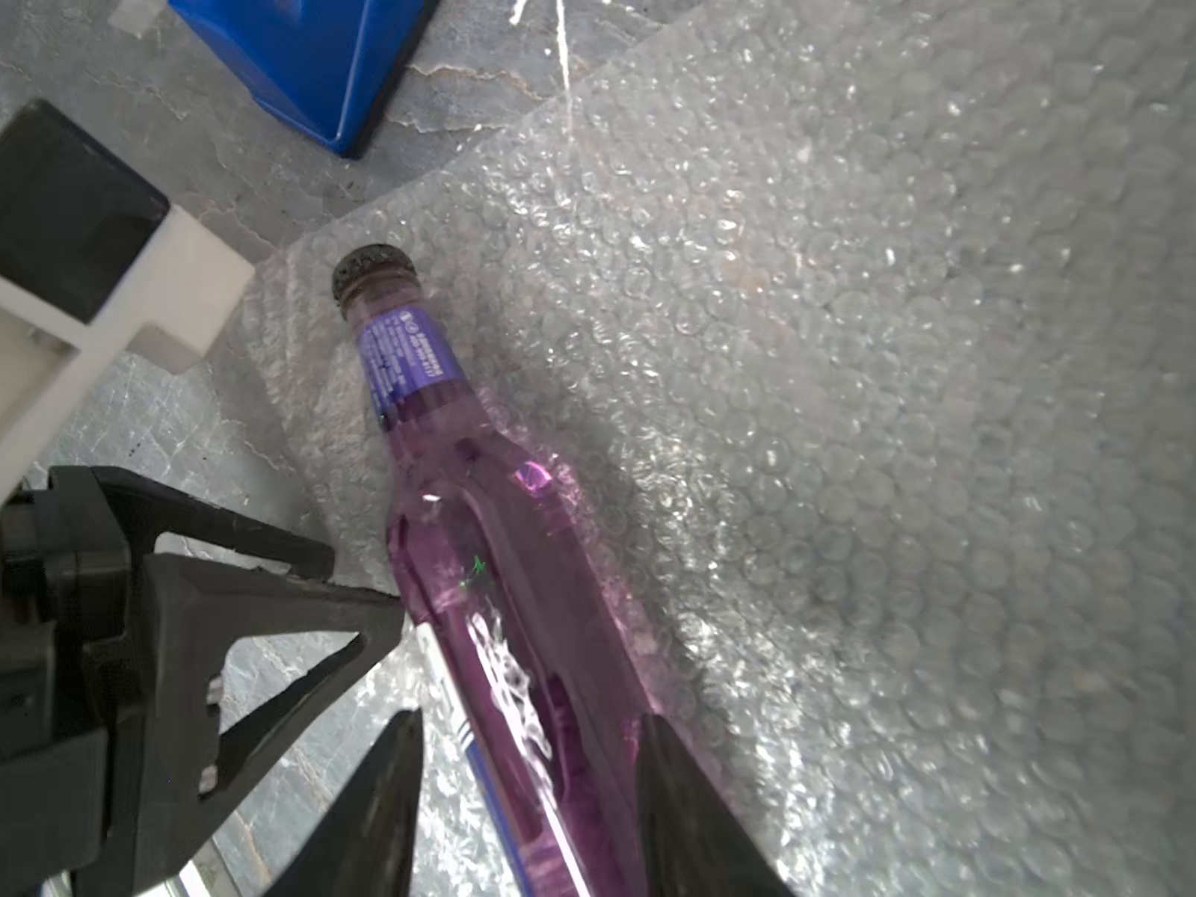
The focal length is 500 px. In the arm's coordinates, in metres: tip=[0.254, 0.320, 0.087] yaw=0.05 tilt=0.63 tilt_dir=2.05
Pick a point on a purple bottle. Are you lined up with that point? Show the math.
Purple bottle: pixel (498, 587)
Going straight down, the gripper lands at: (578, 681)
Offset right in the image ≈ -0.020 m
Offset up in the image ≈ 0.021 m
Image right, in the arm's axes = (cos(yaw), sin(yaw)) = (cos(0.05), sin(0.05)) = (0.999, 0.050)
Image up, in the arm's axes = (-sin(yaw), cos(yaw)) = (-0.050, 0.999)
Move = offset right × image right + offset up × image up = -0.020 × (0.999, 0.050) + 0.021 × (-0.050, 0.999) = (-0.021, 0.020) m
New position = tip + move = (0.254, 0.320) + (-0.021, 0.020) = (0.233, 0.340) m
Distance to move = √((-0.021)² + 0.020²) = 0.029 m
Lined up (within 0.02 m)? 0.029 ≥ 0.02, so no
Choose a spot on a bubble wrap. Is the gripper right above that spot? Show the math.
Bubble wrap: pixel (857, 282)
Going straight down, the gripper lands at: (578, 681)
Offset right in the image ≈ 0.077 m
Offset up in the image ≈ 0.103 m
Image right, in the arm's axes = (cos(yaw), sin(yaw)) = (cos(0.05), sin(0.05)) = (0.999, 0.050)
Image up, in the arm's axes = (-sin(yaw), cos(yaw)) = (-0.050, 0.999)
Move = offset right × image right + offset up × image up = 0.077 × (0.999, 0.050) + 0.103 × (-0.050, 0.999) = (0.072, 0.107) m
New position = tip + move = (0.254, 0.320) + (0.072, 0.107) = (0.326, 0.427) m
Distance to move = √(0.072² + 0.107²) = 0.129 m
Lined up (within 0.02 m)? 0.129 ≥ 0.02, so no
